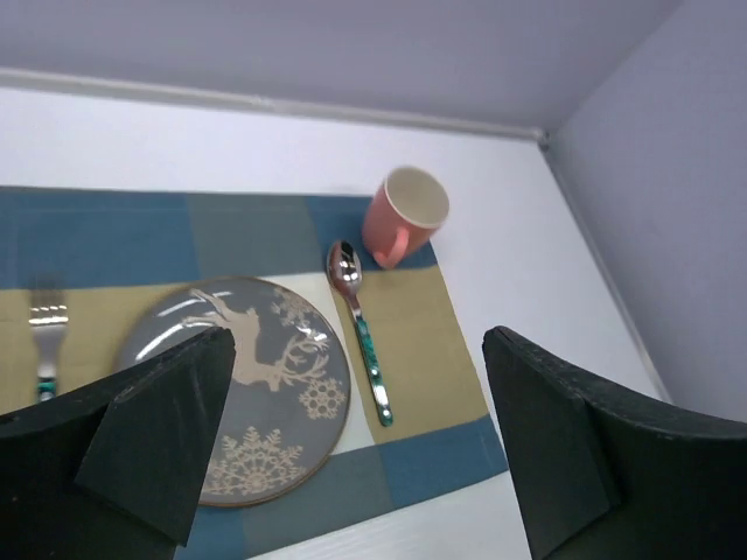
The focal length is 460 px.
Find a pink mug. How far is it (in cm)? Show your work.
Position in the image: (403, 230)
Edge pixels: (366, 248), (435, 180)
Apparent size = √((435 − 366)² + (248 − 180)²) = 97 px
Actual size ≈ 11.1 cm
Distance from the camera = focal length × actual size ÷ apparent size = 460 × 11.1 ÷ 97 = 52.6 cm
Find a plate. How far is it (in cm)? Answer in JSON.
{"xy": [288, 393], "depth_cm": 44.2}
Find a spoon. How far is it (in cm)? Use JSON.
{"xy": [343, 263], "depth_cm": 51.5}
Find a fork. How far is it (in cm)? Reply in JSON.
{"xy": [48, 317], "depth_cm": 39.4}
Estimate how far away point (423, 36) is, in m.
0.595
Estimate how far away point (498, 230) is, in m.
0.675
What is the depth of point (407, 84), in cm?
66.5
